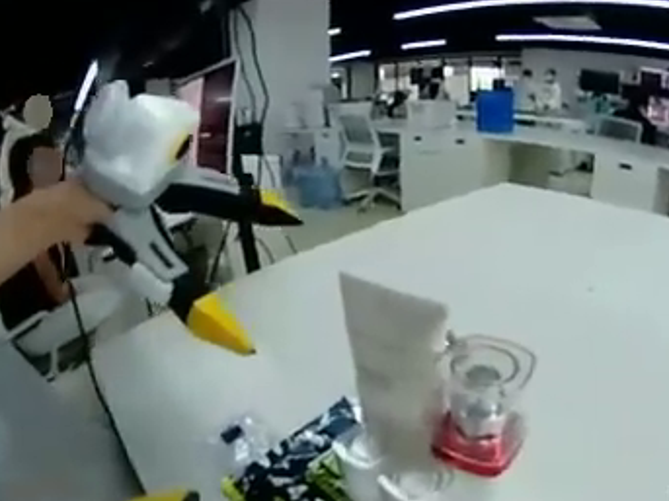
* **lens-to-tall white tube at pixel column 387, row 357 distance (centimeters):** 18
* **dist the tall white tube at pixel column 387, row 357 to the surface at column 127, row 383 (centimeters):** 41
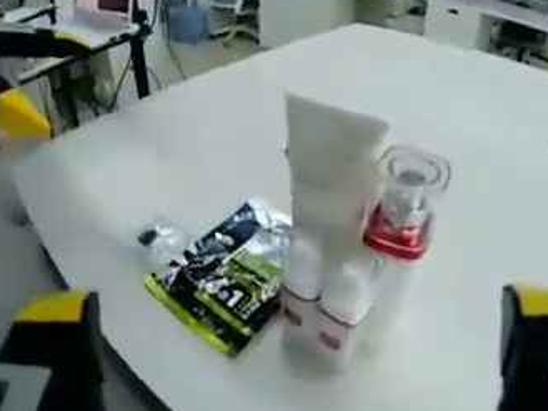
* **lens-to-tall white tube at pixel column 333, row 175 distance (centimeters):** 19
* **dist the tall white tube at pixel column 333, row 175 to the red collar at pixel column 407, row 210 (centimeters):** 4
